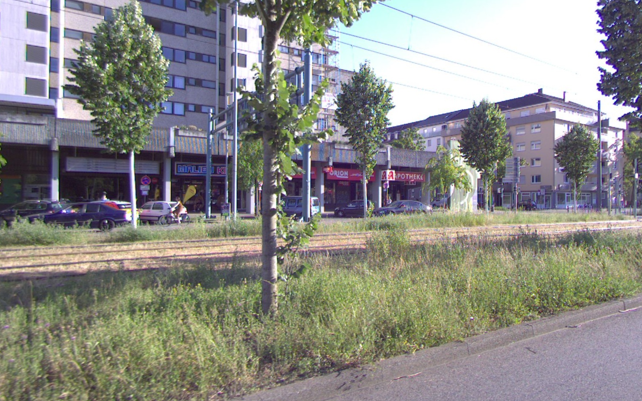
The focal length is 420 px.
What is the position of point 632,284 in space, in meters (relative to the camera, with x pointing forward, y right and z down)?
(6.04, 4.67, 1.21)

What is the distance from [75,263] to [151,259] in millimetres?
1298

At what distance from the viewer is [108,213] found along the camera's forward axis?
20.8 meters

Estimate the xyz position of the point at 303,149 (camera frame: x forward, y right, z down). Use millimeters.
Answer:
(17384, -696, -2035)

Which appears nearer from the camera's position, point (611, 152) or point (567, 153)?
point (567, 153)

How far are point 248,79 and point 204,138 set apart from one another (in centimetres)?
3113

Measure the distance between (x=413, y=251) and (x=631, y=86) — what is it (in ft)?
23.9

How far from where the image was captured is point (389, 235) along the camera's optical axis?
8.76 m

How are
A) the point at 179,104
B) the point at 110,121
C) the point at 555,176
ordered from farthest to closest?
1. the point at 555,176
2. the point at 179,104
3. the point at 110,121

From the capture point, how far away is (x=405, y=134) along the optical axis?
181 feet

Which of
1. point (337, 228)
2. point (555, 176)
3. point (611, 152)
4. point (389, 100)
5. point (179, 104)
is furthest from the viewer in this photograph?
point (611, 152)

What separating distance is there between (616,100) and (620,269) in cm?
578

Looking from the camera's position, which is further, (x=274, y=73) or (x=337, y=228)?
(x=337, y=228)

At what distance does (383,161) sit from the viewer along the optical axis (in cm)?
4407

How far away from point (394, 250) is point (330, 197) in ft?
133

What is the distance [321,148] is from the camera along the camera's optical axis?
1572 inches

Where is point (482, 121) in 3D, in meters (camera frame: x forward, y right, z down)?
(24.84, 9.83, -4.62)

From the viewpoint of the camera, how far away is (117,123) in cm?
1326

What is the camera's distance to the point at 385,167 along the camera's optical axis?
142 feet

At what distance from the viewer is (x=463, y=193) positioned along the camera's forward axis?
50.3 m

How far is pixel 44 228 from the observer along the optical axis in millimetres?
11829

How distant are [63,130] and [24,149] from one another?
7770 mm

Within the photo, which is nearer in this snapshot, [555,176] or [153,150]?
[153,150]
